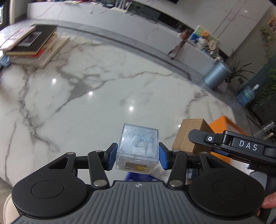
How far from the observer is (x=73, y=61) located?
1.198 ft

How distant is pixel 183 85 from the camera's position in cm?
53.2

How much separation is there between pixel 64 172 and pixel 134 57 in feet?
1.713

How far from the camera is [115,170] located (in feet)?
0.824

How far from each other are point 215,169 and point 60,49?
0.540m

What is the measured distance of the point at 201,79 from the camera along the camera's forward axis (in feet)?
5.403

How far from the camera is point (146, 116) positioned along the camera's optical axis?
0.360 m

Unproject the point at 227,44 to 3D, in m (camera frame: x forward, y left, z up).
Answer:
(1.428, -1.416, 1.123)

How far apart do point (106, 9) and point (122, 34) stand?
1.406 ft

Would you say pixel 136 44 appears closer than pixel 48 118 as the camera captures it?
No

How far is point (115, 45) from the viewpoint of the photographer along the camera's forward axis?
1.273 metres

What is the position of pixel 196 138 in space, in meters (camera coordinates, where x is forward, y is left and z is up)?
(0.166, -0.081, -0.033)

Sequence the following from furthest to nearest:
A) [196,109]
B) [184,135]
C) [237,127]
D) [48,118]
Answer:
[196,109]
[237,127]
[48,118]
[184,135]

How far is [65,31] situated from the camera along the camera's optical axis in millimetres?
1129

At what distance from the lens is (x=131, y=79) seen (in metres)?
0.420

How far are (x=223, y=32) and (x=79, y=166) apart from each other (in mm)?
2204

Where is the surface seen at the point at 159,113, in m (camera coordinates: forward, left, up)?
(0.387, -0.064, 0.004)

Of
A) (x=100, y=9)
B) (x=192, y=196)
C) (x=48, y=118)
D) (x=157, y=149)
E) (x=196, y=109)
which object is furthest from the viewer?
(x=100, y=9)

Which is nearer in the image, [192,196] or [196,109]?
[192,196]

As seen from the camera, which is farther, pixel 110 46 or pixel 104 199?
pixel 110 46

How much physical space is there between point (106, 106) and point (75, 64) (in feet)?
0.627

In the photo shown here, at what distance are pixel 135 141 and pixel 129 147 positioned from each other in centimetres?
1.1

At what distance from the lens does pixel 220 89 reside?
170.1 centimetres
